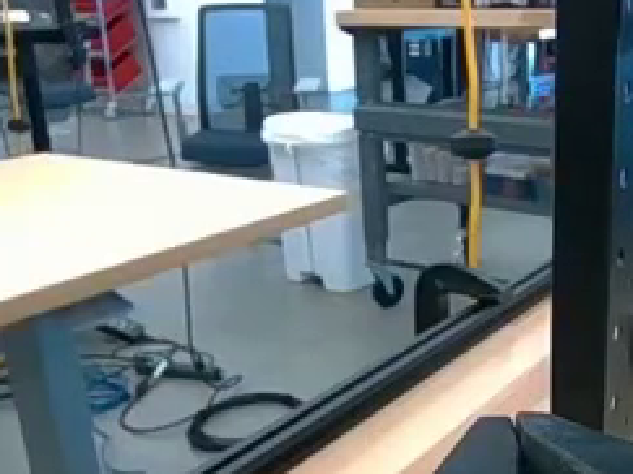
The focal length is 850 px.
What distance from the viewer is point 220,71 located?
4432 millimetres

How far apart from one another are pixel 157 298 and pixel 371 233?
0.98 meters

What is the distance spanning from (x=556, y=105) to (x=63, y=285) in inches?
32.88

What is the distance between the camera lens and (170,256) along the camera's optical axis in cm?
109.4

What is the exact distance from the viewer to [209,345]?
129.55 inches

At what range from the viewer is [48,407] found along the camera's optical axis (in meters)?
1.45

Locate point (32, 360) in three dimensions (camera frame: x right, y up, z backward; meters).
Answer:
(-0.447, -0.201, -1.425)

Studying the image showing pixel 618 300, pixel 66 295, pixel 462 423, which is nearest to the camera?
pixel 618 300

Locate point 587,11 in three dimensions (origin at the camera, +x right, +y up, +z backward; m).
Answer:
(0.076, 0.063, -0.232)

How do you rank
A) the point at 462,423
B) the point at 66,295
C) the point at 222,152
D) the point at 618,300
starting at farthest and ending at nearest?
1. the point at 222,152
2. the point at 66,295
3. the point at 462,423
4. the point at 618,300

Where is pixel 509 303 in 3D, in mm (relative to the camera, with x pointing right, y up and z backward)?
(156, -53, -666)

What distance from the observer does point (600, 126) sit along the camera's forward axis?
0.24 m

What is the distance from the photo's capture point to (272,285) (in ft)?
12.88

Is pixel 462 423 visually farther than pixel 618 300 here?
Yes

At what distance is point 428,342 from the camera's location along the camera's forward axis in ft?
1.94

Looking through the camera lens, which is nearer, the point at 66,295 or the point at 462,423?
the point at 462,423

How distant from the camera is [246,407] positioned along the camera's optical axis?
108.95 inches

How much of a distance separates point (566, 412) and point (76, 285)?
0.82 m

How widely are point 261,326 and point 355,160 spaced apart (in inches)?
32.60

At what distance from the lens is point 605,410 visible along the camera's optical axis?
0.26 meters

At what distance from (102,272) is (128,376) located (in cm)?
212.0

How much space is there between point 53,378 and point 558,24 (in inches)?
51.94
